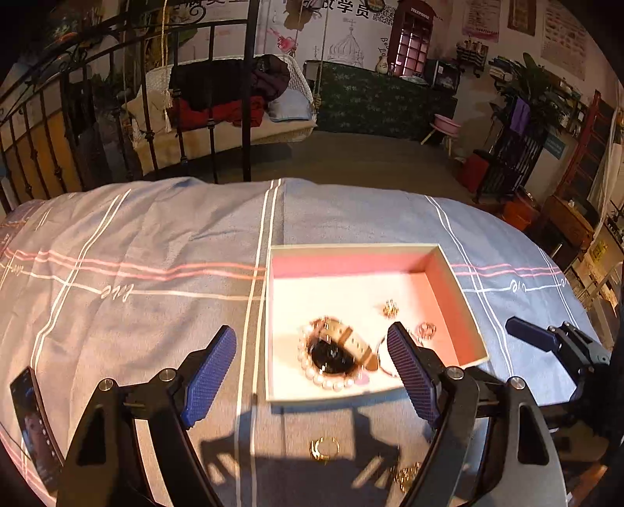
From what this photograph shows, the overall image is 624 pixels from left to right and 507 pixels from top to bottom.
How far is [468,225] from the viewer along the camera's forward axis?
0.39m

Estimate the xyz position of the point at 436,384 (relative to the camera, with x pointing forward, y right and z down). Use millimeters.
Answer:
(67, 43, 42)

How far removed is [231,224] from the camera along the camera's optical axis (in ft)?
1.08

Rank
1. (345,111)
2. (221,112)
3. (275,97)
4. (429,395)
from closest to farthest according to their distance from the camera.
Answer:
(429,395), (221,112), (275,97), (345,111)

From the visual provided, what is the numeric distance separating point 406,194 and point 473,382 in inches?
17.21

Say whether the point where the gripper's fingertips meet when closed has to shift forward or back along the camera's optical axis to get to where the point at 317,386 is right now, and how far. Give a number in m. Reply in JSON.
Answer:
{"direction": "forward", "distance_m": 0.066}

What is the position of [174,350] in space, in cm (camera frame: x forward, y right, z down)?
(19.8, -13.7, 8.7)

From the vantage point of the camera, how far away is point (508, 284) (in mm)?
298

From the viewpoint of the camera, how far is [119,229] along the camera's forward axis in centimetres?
29.4

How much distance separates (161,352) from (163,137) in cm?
123.1

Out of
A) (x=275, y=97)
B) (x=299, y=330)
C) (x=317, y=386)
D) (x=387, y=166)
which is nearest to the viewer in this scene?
(x=317, y=386)

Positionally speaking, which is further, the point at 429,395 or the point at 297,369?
the point at 297,369

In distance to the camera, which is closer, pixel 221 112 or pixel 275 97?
pixel 221 112

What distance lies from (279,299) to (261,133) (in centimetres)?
118.2

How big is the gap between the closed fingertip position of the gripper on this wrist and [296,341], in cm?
10.4

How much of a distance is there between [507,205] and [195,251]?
7.313 ft

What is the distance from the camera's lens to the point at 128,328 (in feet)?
0.66

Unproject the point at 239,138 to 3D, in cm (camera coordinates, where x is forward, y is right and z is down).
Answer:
(112.0, -39.0, -66.5)

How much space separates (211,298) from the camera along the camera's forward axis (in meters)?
0.25

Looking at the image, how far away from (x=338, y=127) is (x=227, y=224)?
7.312ft

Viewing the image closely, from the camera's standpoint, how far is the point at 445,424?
48mm

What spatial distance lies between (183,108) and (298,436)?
143.9 cm

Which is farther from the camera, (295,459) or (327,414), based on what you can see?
(327,414)

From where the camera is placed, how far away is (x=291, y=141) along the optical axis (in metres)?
1.29

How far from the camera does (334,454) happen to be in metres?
0.15

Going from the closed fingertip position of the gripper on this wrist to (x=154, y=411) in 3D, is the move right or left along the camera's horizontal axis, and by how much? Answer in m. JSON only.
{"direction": "left", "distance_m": 0.048}

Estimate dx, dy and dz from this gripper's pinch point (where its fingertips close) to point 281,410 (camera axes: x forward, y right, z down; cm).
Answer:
(4.8, -2.6, 9.3)
